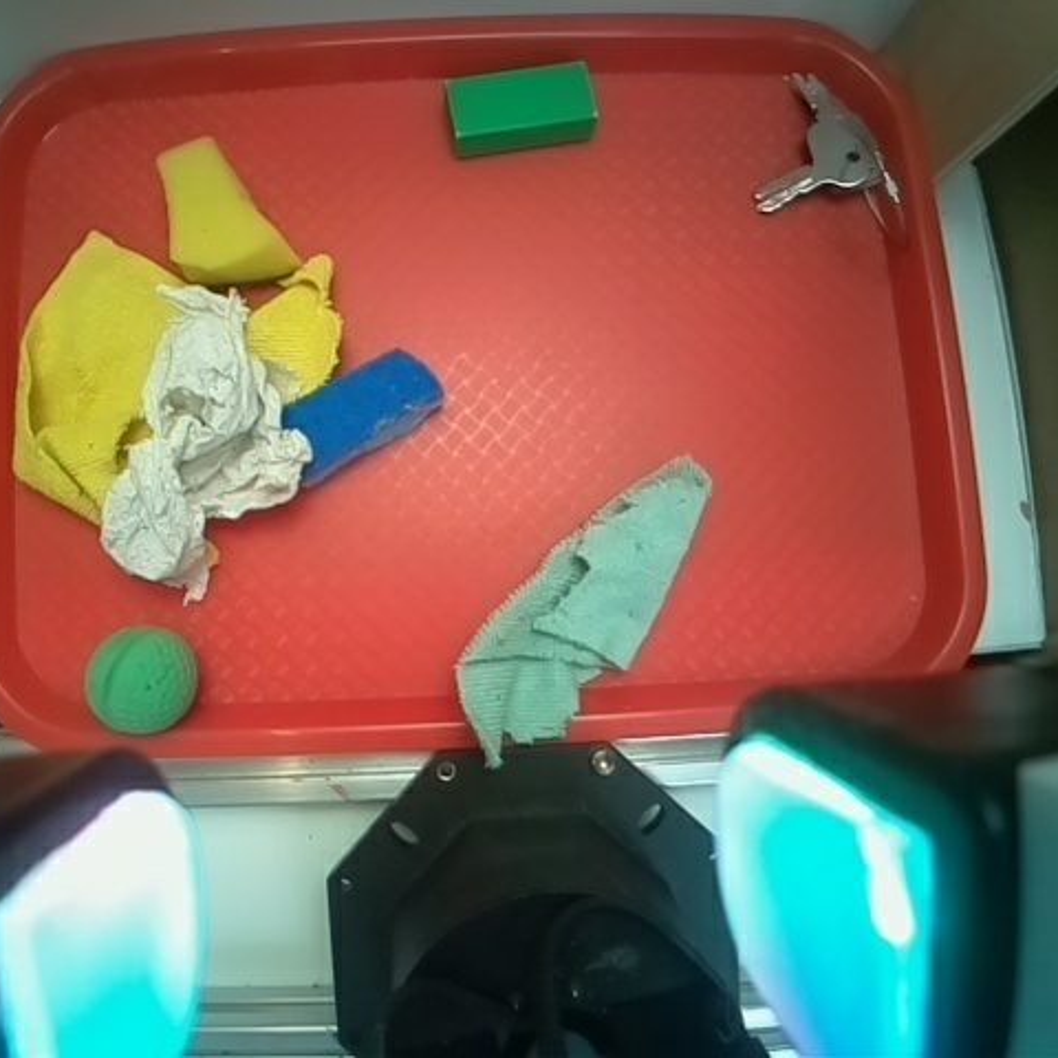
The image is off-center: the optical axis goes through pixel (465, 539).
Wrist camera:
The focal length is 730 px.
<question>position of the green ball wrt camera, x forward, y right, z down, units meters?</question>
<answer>(0.273, -0.123, 0.053)</answer>
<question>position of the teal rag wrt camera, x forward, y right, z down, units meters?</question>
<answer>(0.289, 0.054, 0.023)</answer>
